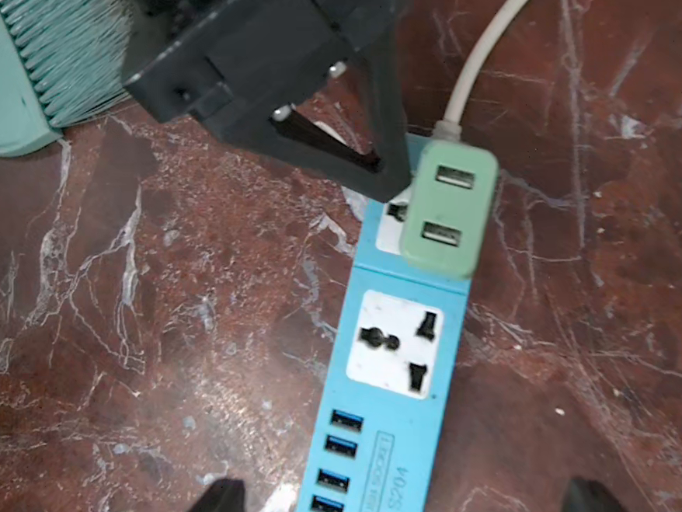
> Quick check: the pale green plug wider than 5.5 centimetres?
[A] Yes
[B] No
B
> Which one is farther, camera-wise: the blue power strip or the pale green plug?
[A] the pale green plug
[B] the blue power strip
B
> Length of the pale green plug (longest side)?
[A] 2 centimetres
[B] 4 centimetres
B
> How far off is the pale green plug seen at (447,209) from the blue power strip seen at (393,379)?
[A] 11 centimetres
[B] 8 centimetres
B
